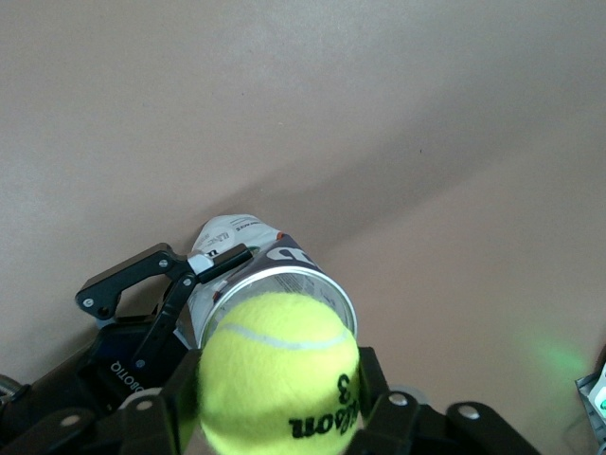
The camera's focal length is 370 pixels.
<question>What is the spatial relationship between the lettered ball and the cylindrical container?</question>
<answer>The ball is directly in front of the open end of the container.</answer>
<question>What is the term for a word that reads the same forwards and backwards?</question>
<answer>A palindrome</answer>
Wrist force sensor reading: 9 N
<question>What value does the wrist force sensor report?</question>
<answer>The wrist force sensor reports 9 N.</answer>
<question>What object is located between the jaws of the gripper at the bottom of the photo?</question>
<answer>A tennis ball</answer>
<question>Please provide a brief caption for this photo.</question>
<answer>Robotic grippers with a tennis ball and can</answer>
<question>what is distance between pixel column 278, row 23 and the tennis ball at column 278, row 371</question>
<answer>roughly 30.5 cm</answer>
